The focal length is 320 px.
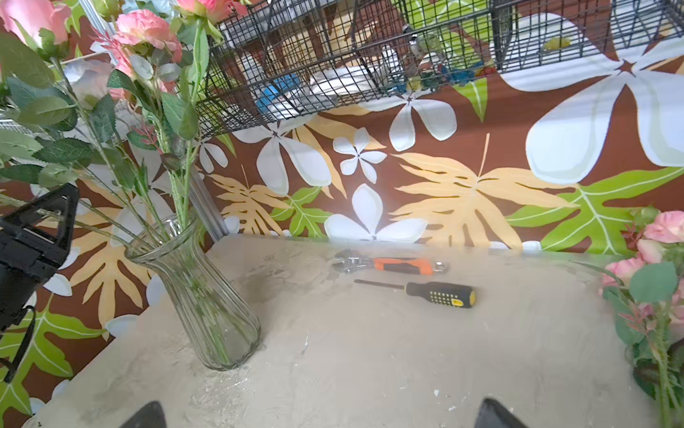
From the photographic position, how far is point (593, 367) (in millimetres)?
340

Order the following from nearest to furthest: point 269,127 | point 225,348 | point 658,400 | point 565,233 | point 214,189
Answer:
1. point 658,400
2. point 225,348
3. point 565,233
4. point 269,127
5. point 214,189

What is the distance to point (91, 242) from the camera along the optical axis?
2.079ft

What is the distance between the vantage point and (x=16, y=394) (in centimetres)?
52.4

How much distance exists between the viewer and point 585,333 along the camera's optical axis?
1.215ft

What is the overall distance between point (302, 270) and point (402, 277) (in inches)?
7.87

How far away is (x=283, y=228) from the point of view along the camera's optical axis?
2.559 feet

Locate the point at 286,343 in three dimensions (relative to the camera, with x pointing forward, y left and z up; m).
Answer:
(0.479, 0.087, -0.186)

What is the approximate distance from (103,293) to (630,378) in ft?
2.82

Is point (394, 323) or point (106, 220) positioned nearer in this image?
point (394, 323)

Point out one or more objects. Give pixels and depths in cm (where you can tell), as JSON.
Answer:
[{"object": "pink flower", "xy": [675, 266], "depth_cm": 34.0}, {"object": "clear ribbed vase", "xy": [204, 307]}]

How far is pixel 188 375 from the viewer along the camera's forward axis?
0.48 m

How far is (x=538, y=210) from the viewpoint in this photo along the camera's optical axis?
488 millimetres

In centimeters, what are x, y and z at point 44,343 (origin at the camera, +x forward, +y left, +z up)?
(56.0, 57.2, -23.1)

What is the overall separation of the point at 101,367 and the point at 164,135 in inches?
17.91

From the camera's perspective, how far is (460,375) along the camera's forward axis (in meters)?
0.37

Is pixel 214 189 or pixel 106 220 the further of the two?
pixel 214 189

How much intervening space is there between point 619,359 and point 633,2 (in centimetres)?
32.0
